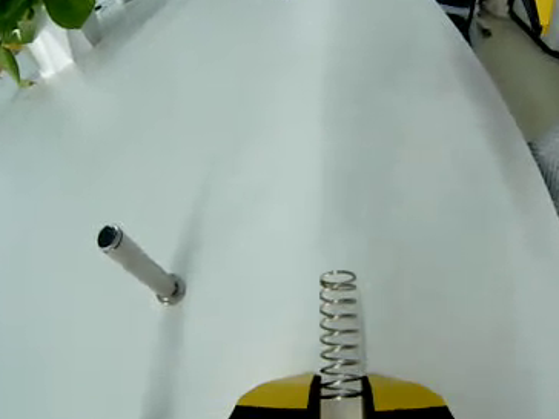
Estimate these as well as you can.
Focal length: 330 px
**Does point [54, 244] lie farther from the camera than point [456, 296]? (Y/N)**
Y

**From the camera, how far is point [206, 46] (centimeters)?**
I'd estimate 32.4 centimetres.

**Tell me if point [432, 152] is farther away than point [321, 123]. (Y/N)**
N

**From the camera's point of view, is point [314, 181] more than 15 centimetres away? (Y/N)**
Y

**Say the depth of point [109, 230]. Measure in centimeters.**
11.9 centimetres or so.

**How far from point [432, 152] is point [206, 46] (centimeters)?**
approx 26.7 centimetres

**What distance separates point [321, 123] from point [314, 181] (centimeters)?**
Around 5.2 centimetres.

